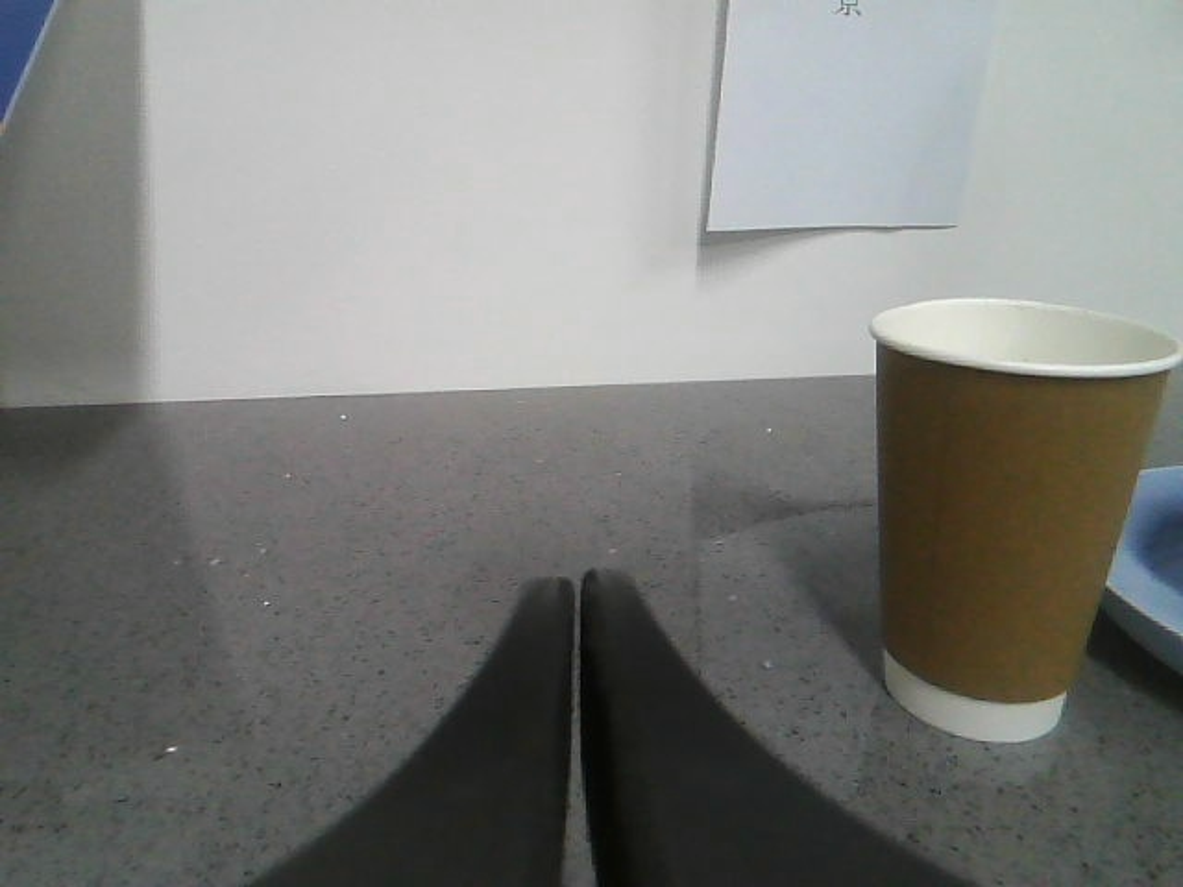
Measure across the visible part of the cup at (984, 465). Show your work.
True size: about 14.9 cm
Endpoints: (904, 707), (1039, 304)
Size in the image = sqrt((1039 - 904)^2 + (707 - 304)^2) = 425 px
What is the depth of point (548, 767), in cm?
7.3
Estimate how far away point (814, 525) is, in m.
0.452
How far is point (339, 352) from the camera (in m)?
0.666
